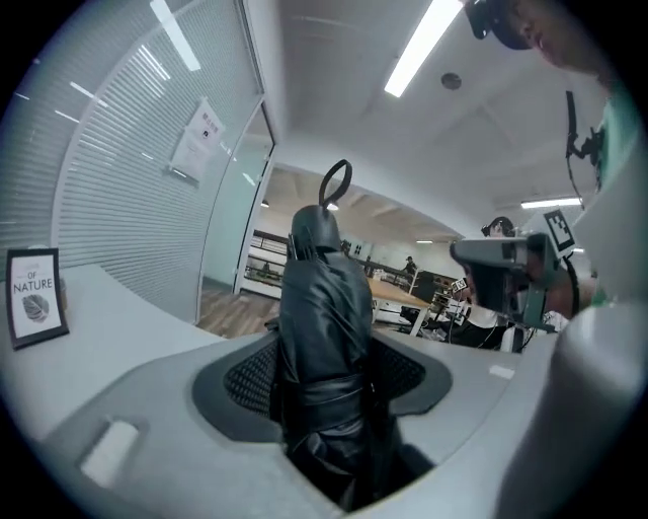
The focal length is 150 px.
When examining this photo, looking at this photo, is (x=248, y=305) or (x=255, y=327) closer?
(x=255, y=327)

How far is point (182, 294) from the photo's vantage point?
963mm

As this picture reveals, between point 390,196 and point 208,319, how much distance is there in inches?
122.94

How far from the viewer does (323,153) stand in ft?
7.338

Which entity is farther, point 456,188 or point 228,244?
point 456,188

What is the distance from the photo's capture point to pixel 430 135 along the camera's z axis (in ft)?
6.758

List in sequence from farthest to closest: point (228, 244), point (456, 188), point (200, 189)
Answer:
point (456, 188) → point (228, 244) → point (200, 189)

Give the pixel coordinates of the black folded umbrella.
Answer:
(322, 294)

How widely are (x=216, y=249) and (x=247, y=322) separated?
889mm

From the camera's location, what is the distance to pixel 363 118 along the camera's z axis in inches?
86.28

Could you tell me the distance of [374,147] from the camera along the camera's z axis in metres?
2.293

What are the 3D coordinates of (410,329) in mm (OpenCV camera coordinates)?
(1487, 1245, 2236)

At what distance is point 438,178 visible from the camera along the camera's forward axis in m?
2.453

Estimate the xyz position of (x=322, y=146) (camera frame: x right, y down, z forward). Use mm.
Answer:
(-6, -1840, 2224)

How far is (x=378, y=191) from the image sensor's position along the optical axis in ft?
7.726

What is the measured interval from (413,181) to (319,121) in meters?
2.021

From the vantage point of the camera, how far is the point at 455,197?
253.2 centimetres

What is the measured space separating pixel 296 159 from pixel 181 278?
225.4 cm
